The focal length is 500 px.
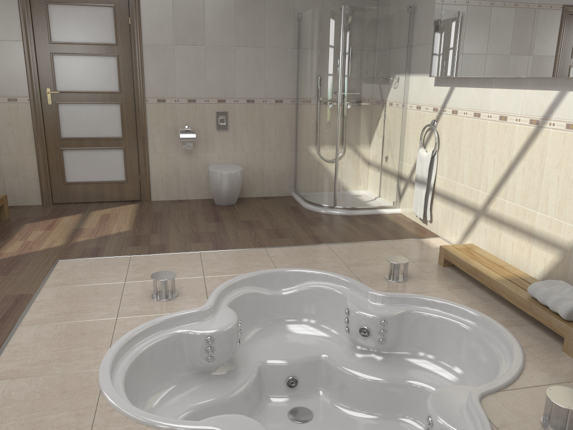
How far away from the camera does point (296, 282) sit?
339cm

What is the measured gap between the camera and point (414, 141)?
15.0 ft

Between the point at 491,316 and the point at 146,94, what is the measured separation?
12.5 ft

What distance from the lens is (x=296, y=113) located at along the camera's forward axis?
5349 mm

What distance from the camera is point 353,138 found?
4660 mm

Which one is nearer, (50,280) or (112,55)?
(50,280)

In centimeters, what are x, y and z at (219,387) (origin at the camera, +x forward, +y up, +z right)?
(276, -96, -37)

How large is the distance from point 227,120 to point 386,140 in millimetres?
1669

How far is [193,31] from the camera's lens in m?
4.91

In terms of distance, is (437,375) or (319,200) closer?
(437,375)

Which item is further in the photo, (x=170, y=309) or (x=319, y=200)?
(x=319, y=200)

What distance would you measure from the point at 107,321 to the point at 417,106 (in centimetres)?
322

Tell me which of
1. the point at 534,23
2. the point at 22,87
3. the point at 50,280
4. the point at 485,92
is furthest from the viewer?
the point at 22,87

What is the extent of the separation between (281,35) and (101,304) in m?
3.41

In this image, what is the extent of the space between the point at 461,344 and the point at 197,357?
1484 mm

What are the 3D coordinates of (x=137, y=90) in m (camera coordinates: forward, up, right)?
(4.93, 1.23, -1.48)

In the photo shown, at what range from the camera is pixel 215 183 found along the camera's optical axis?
4905mm

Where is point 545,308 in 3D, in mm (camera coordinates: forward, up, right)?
(2576, -487, 1346)

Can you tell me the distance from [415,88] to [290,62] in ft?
4.56

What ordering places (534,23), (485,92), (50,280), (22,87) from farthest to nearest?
(22,87)
(485,92)
(50,280)
(534,23)

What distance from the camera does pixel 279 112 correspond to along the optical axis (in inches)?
209

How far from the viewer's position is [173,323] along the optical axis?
270cm

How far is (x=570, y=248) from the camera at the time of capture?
2.81 metres
